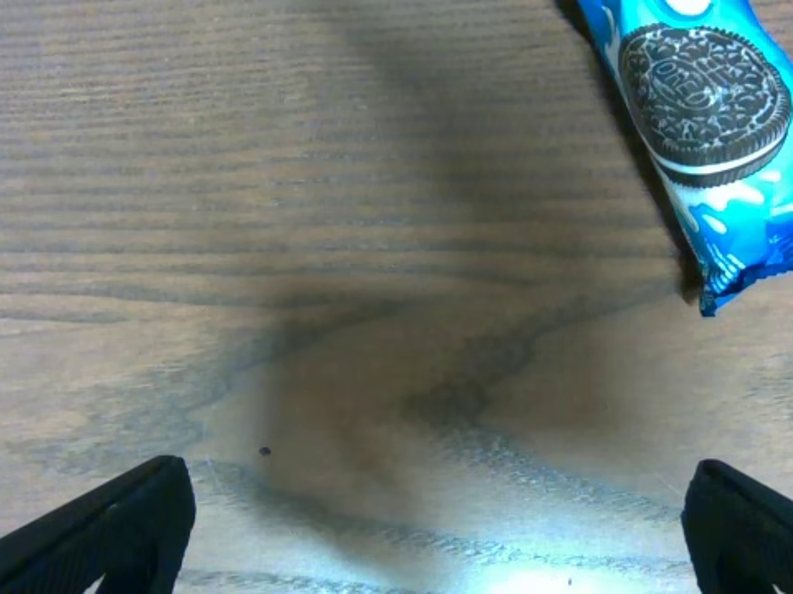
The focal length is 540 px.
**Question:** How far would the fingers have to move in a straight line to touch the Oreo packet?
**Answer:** About 0.108m from the Oreo packet.

